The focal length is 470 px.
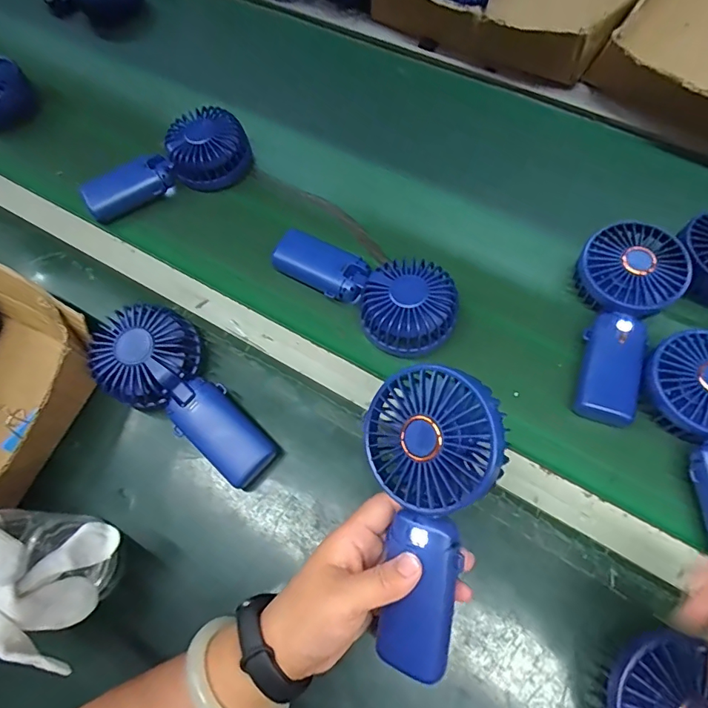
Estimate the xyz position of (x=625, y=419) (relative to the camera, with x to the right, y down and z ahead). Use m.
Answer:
(0.221, 0.053, 0.384)

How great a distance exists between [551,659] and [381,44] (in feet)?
2.276

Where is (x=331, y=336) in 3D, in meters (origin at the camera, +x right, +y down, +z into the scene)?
(-0.037, -0.029, 0.769)

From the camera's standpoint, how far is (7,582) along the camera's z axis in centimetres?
23.8

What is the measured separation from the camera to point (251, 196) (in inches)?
21.96

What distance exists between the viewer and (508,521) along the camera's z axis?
361 millimetres

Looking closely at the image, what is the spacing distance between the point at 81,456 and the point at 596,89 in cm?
66.6

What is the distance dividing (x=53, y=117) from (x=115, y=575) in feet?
1.861

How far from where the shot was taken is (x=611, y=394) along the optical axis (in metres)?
0.388

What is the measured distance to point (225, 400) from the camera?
0.382 metres

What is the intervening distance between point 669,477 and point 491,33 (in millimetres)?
500

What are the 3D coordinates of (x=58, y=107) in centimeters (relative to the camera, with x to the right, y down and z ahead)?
(-38.0, -31.7, 59.3)

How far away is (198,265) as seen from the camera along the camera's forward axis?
2.014 feet

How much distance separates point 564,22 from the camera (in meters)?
0.514

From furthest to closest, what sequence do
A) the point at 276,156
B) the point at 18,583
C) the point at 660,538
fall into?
1. the point at 276,156
2. the point at 660,538
3. the point at 18,583

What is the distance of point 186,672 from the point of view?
0.283 metres

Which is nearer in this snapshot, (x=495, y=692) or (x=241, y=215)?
(x=495, y=692)

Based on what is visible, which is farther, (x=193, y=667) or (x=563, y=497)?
(x=563, y=497)

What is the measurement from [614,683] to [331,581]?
18.6 centimetres

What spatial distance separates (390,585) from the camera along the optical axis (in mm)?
269

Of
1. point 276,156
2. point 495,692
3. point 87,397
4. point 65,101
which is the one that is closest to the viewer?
point 495,692

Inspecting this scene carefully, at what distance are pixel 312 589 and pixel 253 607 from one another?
1.88 inches
